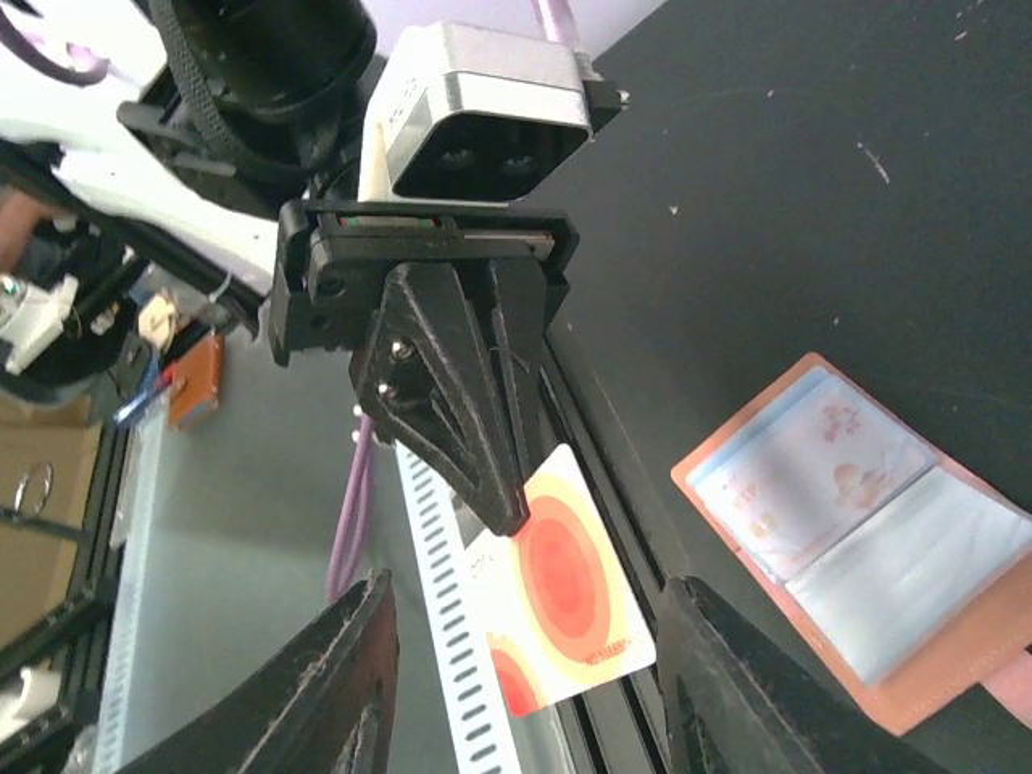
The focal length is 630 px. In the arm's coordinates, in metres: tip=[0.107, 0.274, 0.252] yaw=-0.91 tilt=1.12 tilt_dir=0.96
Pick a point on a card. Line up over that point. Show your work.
Card: at (826, 460)
Going straight down, the gripper lands at: (823, 735)
Error right in the image ≈ 0.032 m
Error up in the image ≈ 0.117 m
Image right, in the arm's axes = (cos(yaw), sin(yaw)) = (cos(-0.91), sin(-0.91)) = (0.614, -0.790)
Image up, in the arm's axes = (-sin(yaw), cos(yaw)) = (0.790, 0.614)
Move = error right × image right + error up × image up = 0.032 × (0.614, -0.790) + 0.117 × (0.790, 0.614) = (0.112, 0.047) m
Goal = tip + move = (0.107, 0.274) + (0.112, 0.047) = (0.219, 0.321) m
Distance to move = √(0.112² + 0.047²) = 0.121 m
Lined up to begin with (within 0.02 m)? 0.121 ≥ 0.02, so no
